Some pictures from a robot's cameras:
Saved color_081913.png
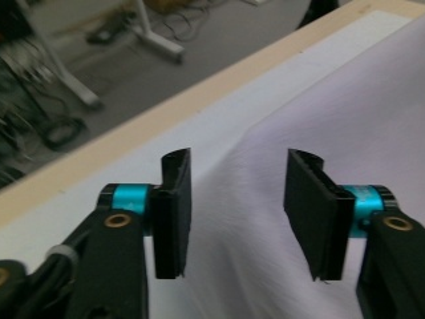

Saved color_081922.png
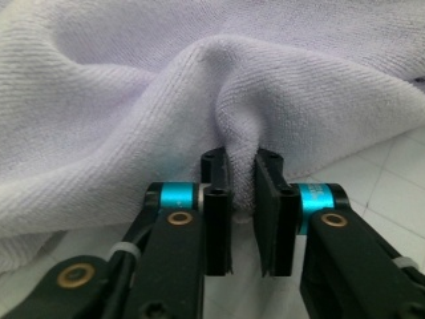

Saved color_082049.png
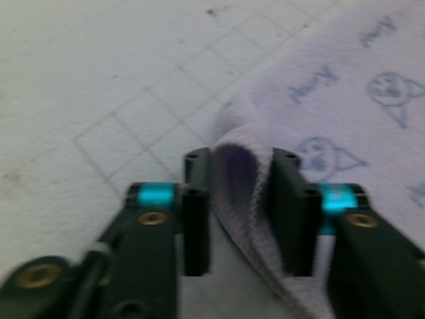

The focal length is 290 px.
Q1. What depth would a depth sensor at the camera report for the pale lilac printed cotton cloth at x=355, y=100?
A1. 0.12 metres

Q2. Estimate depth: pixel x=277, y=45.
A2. 0.15 metres

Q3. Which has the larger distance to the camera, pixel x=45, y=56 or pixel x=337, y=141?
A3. Pixel x=45, y=56

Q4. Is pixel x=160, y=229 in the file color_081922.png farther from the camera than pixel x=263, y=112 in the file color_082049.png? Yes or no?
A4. No

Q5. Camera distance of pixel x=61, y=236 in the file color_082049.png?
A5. 0.10 metres

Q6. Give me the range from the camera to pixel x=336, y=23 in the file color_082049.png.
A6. 0.15 metres

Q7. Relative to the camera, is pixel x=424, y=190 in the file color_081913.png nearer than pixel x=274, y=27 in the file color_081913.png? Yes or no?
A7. Yes

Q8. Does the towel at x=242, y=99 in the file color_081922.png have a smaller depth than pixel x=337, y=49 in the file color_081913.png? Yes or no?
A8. Yes

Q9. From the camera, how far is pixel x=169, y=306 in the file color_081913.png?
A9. 0.24 metres

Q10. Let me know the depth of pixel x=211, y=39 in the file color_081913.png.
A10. 1.89 metres

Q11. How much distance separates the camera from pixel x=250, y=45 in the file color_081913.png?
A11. 1.75 metres

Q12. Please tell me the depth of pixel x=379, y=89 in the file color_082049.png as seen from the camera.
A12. 0.12 metres

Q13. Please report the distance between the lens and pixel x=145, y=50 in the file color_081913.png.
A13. 1.94 metres

